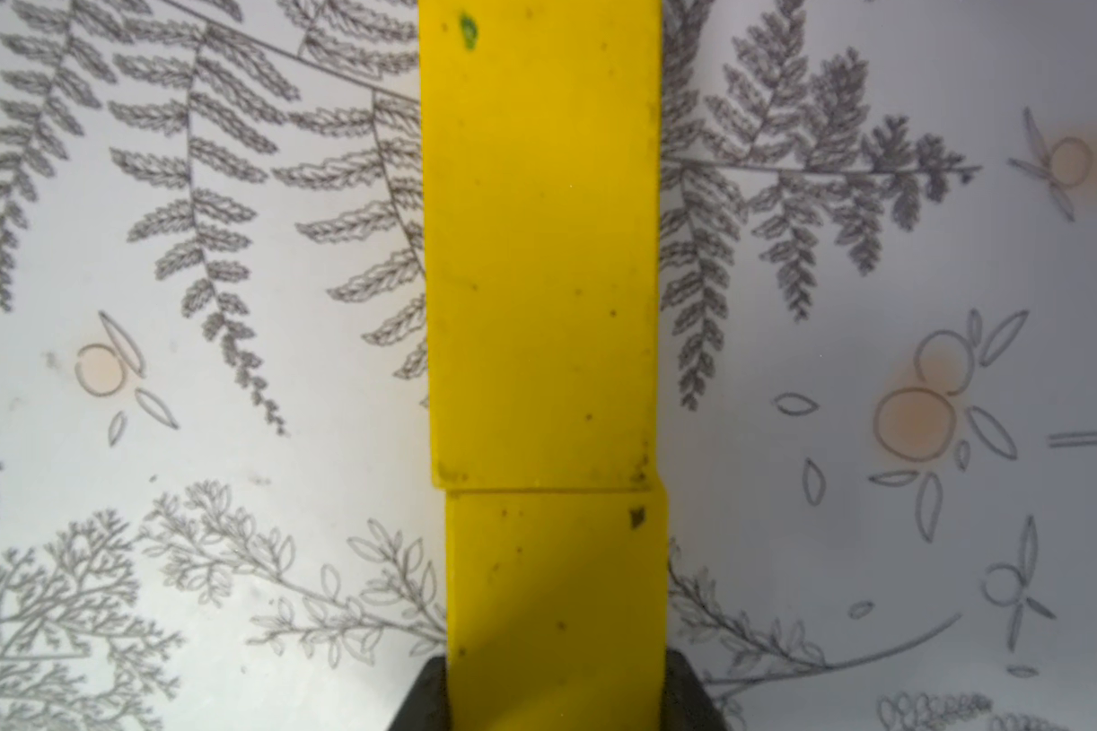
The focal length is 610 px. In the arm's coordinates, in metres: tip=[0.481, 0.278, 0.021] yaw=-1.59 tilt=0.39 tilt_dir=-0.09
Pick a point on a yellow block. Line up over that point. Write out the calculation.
Yellow block: at (555, 595)
Where the gripper would land: (551, 688)
Gap right in the image ≈ 0.000 m
Gap up in the image ≈ 0.020 m
Image right, in the arm's axes = (cos(yaw), sin(yaw)) = (cos(-1.59), sin(-1.59)) = (-0.019, -1.000)
Image up, in the arm's axes = (-sin(yaw), cos(yaw)) = (1.000, -0.019)
Move = gap right × image right + gap up × image up = 0.000 × (-0.019, -1.000) + 0.020 × (1.000, -0.019) = (0.020, 0.000) m
Goal = tip + move = (0.481, 0.278) + (0.020, 0.000) = (0.501, 0.278) m
Distance to move = √(0.020² + 0.000²) = 0.02000 m
Lined up already (within 0.02 m)? 0.02000 ≥ 0.02, so no
